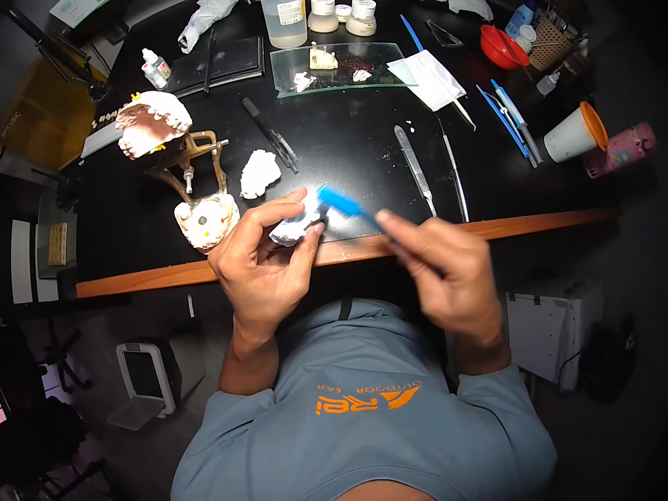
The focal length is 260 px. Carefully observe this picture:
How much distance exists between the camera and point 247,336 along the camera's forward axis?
0.240 meters

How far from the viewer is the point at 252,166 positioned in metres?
0.258

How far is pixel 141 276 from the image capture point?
0.834 feet

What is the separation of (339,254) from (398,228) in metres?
0.082

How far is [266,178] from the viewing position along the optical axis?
0.856ft

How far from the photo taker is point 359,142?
11.30 inches

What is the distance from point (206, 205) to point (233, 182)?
1.64 inches

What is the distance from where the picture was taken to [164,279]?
25.7cm

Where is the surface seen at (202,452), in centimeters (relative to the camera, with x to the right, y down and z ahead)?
(-13.9, 22.4, 18.9)

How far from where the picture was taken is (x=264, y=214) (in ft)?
0.644

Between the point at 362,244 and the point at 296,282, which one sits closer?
the point at 296,282

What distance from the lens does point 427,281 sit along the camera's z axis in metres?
0.217

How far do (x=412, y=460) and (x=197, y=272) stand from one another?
0.296 meters

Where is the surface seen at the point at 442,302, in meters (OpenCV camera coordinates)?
(0.096, 0.044, 0.208)

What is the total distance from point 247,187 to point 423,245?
183mm

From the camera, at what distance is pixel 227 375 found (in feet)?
1.013

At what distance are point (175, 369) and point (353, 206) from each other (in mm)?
900

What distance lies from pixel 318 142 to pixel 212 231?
15.9 centimetres

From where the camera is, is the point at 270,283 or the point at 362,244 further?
the point at 362,244

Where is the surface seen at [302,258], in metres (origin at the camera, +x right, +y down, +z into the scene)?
(-0.028, 0.007, 0.228)
